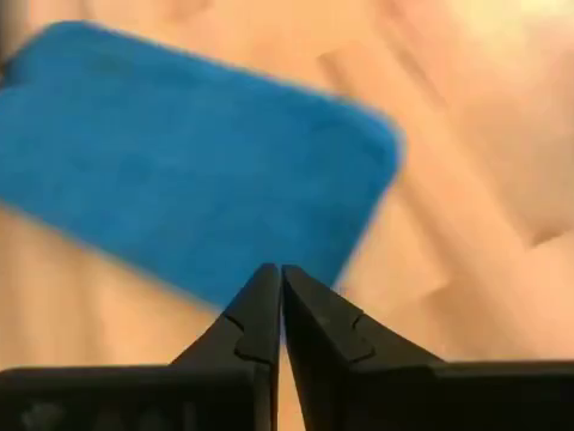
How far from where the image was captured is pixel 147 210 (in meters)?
0.227

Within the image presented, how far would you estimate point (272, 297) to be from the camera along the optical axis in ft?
0.270

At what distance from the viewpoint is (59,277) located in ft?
0.724

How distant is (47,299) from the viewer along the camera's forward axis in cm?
21.7

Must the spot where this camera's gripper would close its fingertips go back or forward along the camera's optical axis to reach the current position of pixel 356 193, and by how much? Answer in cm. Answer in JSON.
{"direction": "forward", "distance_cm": 10.6}

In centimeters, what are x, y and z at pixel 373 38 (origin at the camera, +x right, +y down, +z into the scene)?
(5.3, -11.0, 24.7)

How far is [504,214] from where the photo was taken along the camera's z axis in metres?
0.204

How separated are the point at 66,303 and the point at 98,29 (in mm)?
202

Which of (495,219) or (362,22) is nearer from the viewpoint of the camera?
(495,219)

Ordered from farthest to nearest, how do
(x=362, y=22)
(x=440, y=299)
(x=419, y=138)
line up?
(x=362, y=22), (x=419, y=138), (x=440, y=299)

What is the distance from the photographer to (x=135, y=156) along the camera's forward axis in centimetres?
23.9

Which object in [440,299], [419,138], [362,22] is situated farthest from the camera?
[362,22]

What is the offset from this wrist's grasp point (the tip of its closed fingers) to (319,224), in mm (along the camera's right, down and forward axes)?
(17, -14, 102)

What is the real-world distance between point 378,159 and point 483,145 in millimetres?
55

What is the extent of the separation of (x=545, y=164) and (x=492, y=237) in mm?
49

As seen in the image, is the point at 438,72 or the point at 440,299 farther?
the point at 438,72

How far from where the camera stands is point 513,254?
19.8 centimetres

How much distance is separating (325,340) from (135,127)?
22.1cm

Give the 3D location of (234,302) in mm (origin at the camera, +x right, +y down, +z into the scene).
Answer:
(-11, 18, 79)

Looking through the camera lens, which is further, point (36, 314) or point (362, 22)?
point (362, 22)

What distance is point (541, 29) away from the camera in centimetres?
23.5

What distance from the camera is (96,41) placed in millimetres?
275

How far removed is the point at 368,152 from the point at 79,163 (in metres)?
0.182

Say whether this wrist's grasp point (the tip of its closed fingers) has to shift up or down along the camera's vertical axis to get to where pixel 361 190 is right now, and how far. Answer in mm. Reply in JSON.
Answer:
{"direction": "up", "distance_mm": 32}

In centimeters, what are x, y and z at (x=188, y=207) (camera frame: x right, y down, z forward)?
(-5.8, -0.5, 22.4)

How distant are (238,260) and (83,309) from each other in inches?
3.75

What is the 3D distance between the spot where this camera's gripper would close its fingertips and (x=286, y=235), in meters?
0.103
